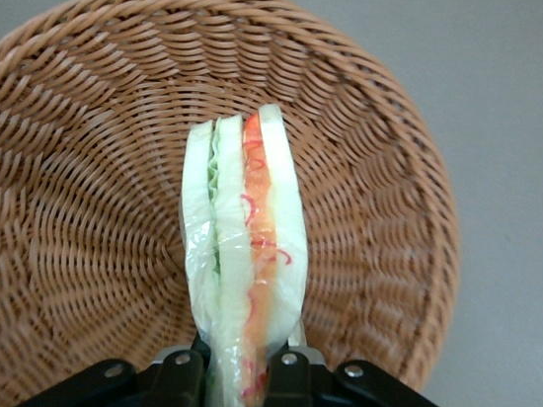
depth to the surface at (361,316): 247 mm
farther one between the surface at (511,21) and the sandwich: the surface at (511,21)
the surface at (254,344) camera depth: 132 mm
